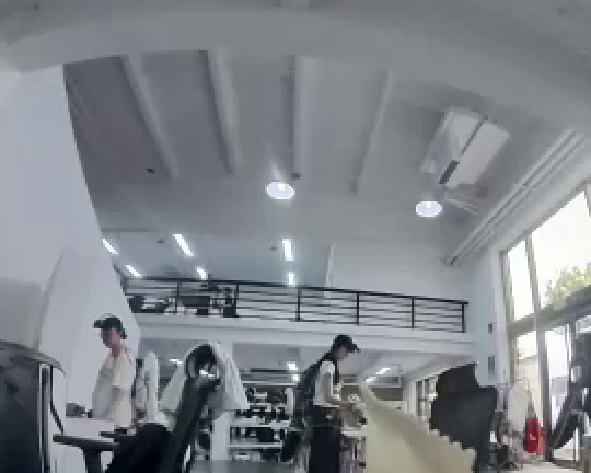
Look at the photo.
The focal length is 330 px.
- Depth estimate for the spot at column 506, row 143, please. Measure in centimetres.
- 503.7 centimetres.
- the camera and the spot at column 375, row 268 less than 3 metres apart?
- No.
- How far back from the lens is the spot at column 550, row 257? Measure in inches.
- 171.4 inches.
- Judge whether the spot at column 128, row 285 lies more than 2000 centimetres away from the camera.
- No.
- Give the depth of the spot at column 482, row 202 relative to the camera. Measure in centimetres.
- 576.3 centimetres.
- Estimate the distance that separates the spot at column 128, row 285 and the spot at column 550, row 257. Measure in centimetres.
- 830.4 centimetres.
